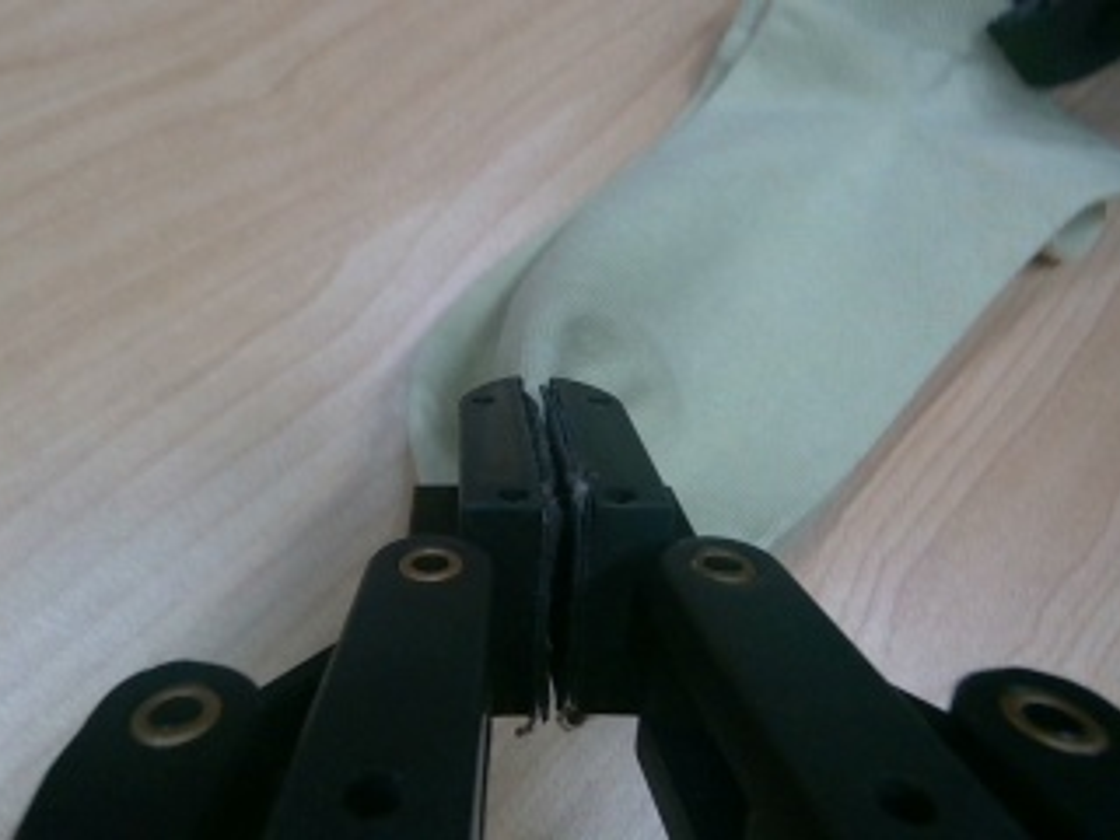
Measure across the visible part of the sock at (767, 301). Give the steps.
Real size: about 7.7 cm
Endpoints: (638, 162), (886, 429)
Size in the image = sqrt((886 - 638)^2 + (429 - 162)^2) = 364 px
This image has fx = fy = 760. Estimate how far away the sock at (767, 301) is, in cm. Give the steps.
Depth = focal length * real size / size in the image = 760 * 7.7 / 364 = 16.1 cm
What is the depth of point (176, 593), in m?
0.13
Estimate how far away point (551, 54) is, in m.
0.19
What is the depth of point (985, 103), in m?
0.18
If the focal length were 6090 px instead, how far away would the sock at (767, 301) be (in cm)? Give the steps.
Depth = focal length * real size / size in the image = 6090 * 7.7 / 364 = 128.8 cm
